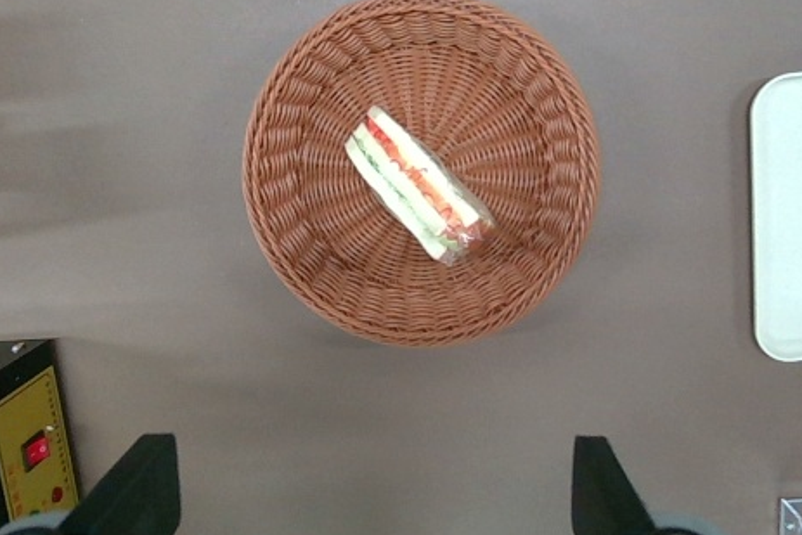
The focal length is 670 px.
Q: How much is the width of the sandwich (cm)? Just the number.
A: 5.2
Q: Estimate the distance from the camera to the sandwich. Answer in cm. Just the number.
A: 50.8
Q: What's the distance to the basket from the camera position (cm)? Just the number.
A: 58.3
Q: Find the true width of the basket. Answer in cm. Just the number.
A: 28.9
